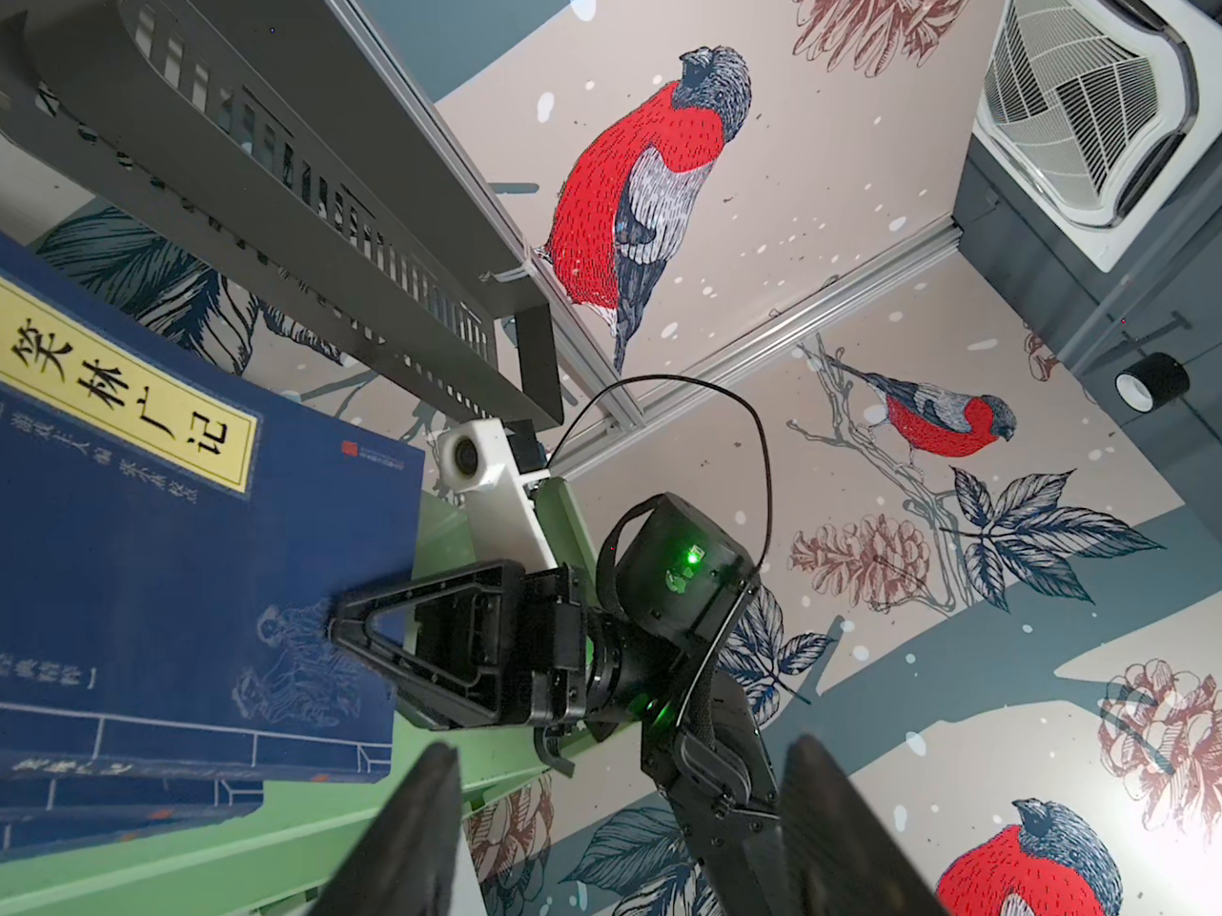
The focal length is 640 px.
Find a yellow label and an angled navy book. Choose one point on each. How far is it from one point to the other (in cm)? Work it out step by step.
Yellow label: at (22, 341), depth ~ 18.0 cm
Angled navy book: at (53, 536), depth ~ 17.2 cm
Difference across the image ~ 5.2 cm
Depth difference = 18.0 - 17.2 = 0.8 cm
Straight-line distance = sqrt(difference across the image**2 + depth difference**2) = sqrt(5.2**2 + 0.8**2) = 5.3 cm
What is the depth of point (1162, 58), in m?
1.770
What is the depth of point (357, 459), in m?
0.284
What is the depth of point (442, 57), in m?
0.431
